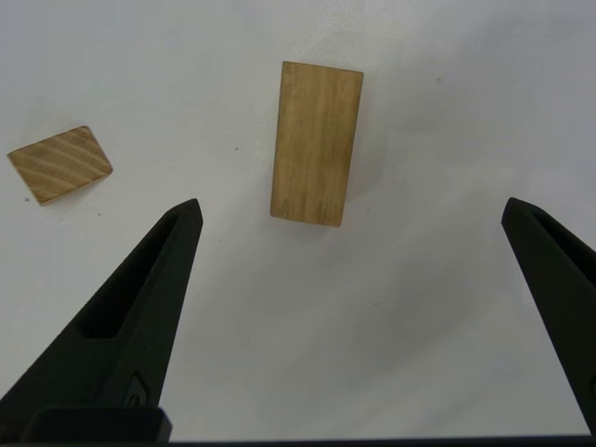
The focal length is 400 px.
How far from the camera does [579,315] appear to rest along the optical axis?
8.1cm

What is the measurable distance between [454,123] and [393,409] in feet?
0.53

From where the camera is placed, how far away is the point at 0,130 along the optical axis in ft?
0.67

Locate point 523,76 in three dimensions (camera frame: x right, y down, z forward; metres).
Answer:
(0.091, -0.060, 0.155)

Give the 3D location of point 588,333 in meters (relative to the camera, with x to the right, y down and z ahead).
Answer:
(0.060, 0.023, 0.078)

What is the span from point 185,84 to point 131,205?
0.07 m

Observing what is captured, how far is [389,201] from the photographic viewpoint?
0.599 ft

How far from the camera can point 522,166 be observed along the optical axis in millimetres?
167

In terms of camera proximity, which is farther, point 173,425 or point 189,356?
point 173,425

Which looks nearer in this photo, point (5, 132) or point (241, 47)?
point (241, 47)

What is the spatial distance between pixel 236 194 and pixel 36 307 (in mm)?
142

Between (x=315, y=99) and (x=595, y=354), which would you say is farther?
(x=315, y=99)

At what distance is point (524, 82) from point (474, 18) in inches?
1.28

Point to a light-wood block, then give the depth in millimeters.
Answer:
[317, 144], 150 millimeters

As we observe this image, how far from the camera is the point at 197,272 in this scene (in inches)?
8.41

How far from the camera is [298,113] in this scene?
0.485ft

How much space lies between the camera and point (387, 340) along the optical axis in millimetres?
208

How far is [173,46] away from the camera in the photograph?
6.91 inches

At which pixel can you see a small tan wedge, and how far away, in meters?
[60,164], 0.190 meters
